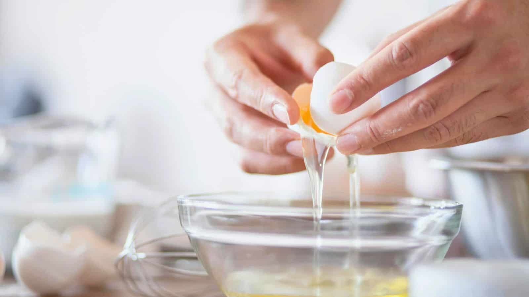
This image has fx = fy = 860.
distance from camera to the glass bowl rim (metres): 0.493
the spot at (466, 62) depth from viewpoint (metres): 0.502
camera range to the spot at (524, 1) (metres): 0.511
